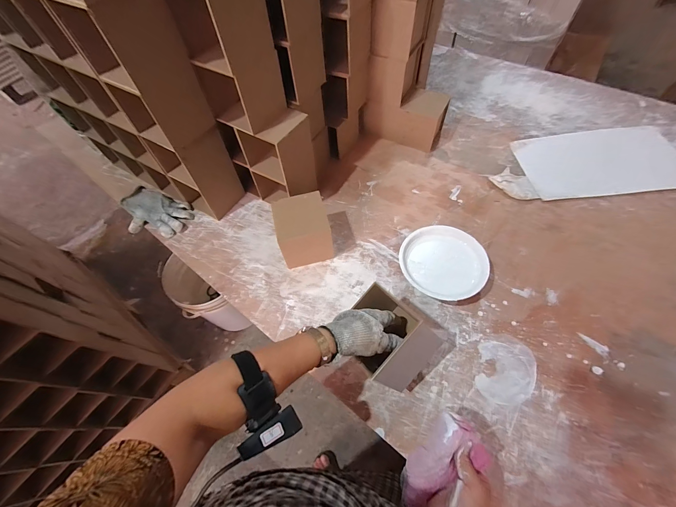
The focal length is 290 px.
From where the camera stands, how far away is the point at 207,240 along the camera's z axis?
710mm

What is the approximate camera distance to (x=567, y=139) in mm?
802

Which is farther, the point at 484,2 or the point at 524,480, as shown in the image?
the point at 484,2

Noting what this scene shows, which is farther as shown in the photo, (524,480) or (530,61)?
(530,61)

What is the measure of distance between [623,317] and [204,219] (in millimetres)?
944

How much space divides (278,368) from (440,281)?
37.8cm

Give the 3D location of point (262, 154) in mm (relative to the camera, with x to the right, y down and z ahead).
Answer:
(-179, -233, 672)

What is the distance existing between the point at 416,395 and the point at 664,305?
0.53 metres

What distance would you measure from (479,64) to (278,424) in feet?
4.19

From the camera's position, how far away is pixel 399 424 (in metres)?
0.48

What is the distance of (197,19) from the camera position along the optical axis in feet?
1.54

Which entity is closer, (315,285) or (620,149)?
(315,285)

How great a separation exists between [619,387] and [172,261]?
4.271ft

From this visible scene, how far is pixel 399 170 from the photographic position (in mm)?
794

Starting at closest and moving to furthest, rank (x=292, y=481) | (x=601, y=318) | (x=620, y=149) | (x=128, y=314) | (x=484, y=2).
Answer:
(x=292, y=481) < (x=601, y=318) < (x=620, y=149) < (x=128, y=314) < (x=484, y=2)

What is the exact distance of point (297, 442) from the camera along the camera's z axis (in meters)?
1.12

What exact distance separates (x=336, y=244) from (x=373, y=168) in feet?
0.87

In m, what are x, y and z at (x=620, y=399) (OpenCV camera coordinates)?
(0.473, 0.244, 0.478)

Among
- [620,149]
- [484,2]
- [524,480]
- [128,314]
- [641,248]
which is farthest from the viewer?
[484,2]

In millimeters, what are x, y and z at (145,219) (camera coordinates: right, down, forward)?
(-490, -87, 729)

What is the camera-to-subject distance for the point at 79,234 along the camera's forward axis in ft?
5.51

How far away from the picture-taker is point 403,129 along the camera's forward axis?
81.2cm

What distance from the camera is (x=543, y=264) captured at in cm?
62.3
